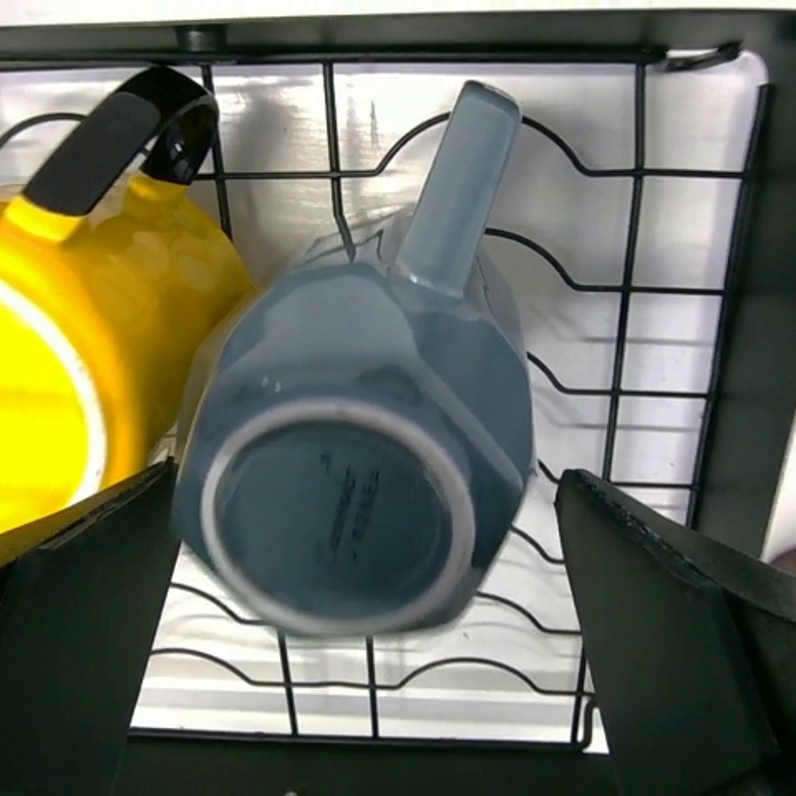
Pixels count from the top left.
If the robot's rightward approach in the camera view was meant to end in line with the yellow mug near <43, 314>, which error did it make, stopped short or overshot? Overshot
Sharing only one half of the picture, right or left, which half would mostly show the dish rack near <667, 216>? Right
If the arm reached for the image centre instead of the dish rack near <667, 216>, which way would it need to shift to reach the dish rack near <667, 216>, left or right? Right
